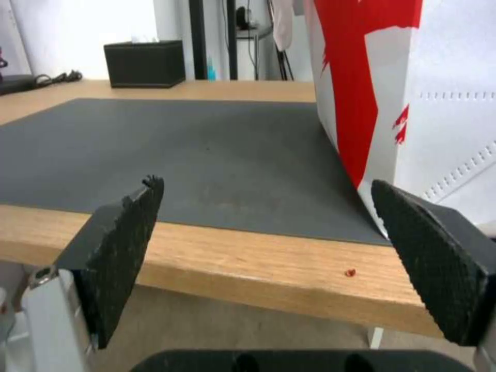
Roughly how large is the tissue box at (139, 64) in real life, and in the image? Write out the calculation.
Real size ~ 23.4 cm
Opposite edges: (107, 65), (184, 63)
Size in pixels = sqrt((184 - 107)**2 + (65 - 63)**2) = 77 px
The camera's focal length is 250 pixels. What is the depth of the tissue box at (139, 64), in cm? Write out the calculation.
Distance = focal length * real size / size in pixels = 250 * 23.4 / 77 = 76.0 cm
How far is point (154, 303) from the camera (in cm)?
116.8
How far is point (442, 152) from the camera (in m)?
0.217
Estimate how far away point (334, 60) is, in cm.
26.0
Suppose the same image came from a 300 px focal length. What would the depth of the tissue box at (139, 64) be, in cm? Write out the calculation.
Distance = focal length * real size / size in pixels = 300 * 23.4 / 77 = 91.2 cm
